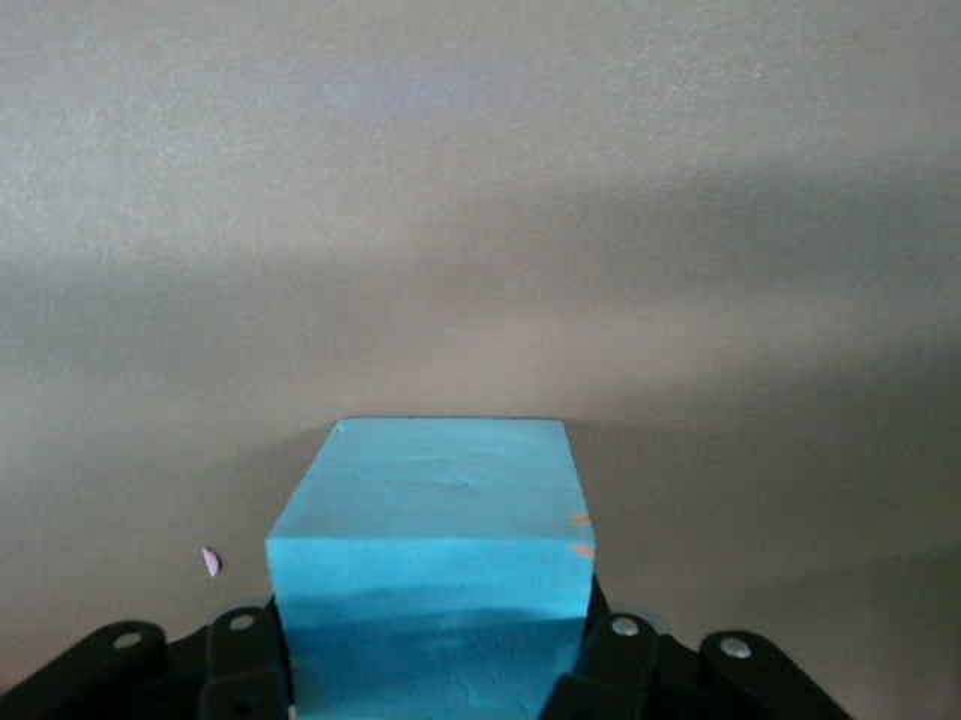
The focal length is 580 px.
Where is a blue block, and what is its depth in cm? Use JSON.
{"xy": [431, 540], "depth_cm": 10.3}
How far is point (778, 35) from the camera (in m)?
0.136
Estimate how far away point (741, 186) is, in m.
0.145
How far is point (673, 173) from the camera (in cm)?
14.4
